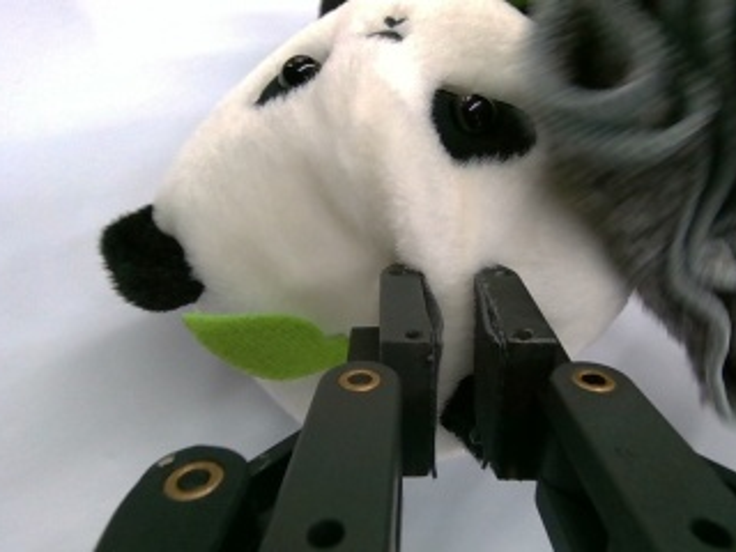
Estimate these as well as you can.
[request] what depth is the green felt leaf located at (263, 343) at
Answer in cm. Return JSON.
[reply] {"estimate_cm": 12.4}
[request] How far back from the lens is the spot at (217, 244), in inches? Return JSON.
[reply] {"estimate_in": 4.8}
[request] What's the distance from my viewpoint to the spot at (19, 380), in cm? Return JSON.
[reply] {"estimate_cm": 15.3}
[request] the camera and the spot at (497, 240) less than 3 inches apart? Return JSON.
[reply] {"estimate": false}
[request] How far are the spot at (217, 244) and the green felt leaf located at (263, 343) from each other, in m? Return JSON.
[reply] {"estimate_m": 0.026}
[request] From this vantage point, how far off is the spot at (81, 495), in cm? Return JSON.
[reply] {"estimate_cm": 14.4}
